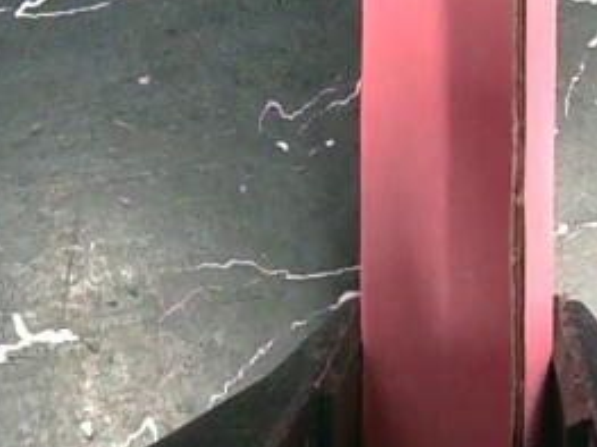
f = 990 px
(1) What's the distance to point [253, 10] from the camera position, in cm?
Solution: 20.1
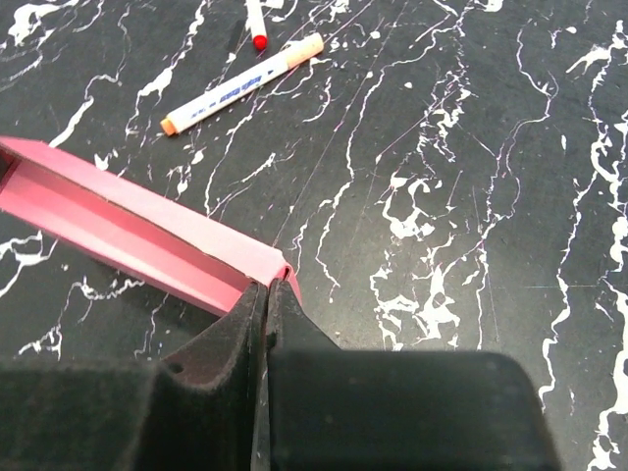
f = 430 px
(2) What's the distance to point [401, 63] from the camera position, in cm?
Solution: 29.4
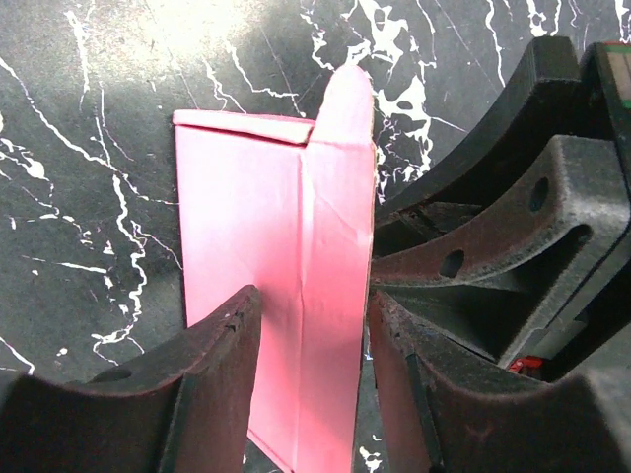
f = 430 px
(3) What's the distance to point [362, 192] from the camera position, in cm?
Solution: 11.8
